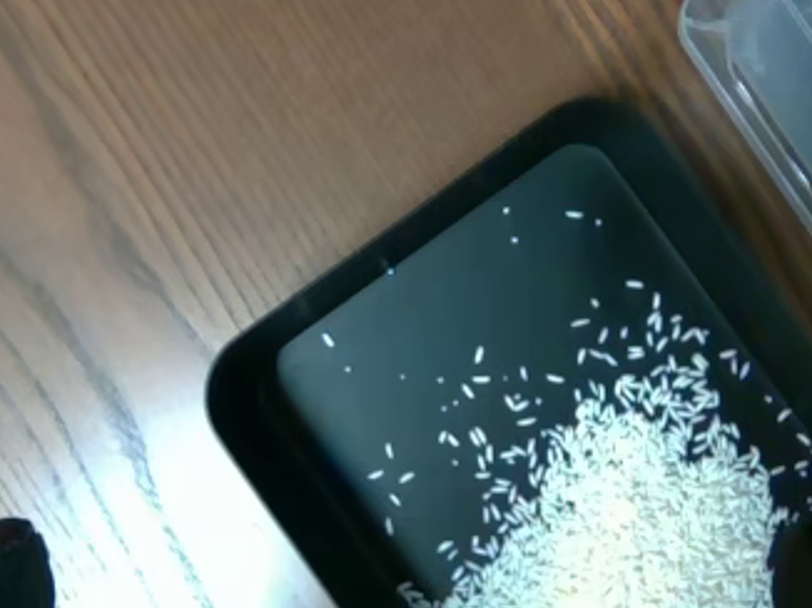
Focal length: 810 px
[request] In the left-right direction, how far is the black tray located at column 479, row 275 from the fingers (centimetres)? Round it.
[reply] 3cm to the right.
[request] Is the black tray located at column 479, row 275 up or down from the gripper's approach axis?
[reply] Down.
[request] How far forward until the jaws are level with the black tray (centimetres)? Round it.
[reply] 22cm.
